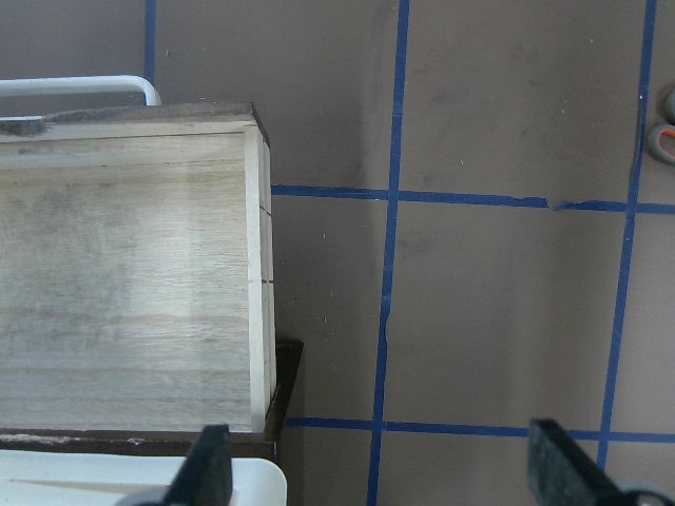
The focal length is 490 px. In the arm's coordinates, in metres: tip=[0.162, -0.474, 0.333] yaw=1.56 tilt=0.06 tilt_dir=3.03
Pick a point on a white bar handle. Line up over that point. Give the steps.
White bar handle: pixel (97, 83)
Where the gripper would land: (352, 297)
Gap right in the image ≈ -0.184 m
Gap up in the image ≈ 0.176 m
Image right, in the arm's axes = (cos(yaw), sin(yaw)) = (cos(1.56), sin(1.56)) = (0.011, 1.000)
Image up, in the arm's axes = (-sin(yaw), cos(yaw)) = (-1.000, 0.011)
Move = gap right * image right + gap up * image up = -0.184 * (0.011, 1.000) + 0.176 * (-1.000, 0.011) = (-0.178, -0.182) m
New position = tip + move = (0.162, -0.474) + (-0.178, -0.182) = (-0.016, -0.656) m
Length of the move = sqrt((-0.178)^2 + (-0.182)^2) = 0.255 m
Lined up before moving (within 0.02 m)? 0.255 >= 0.02, so no
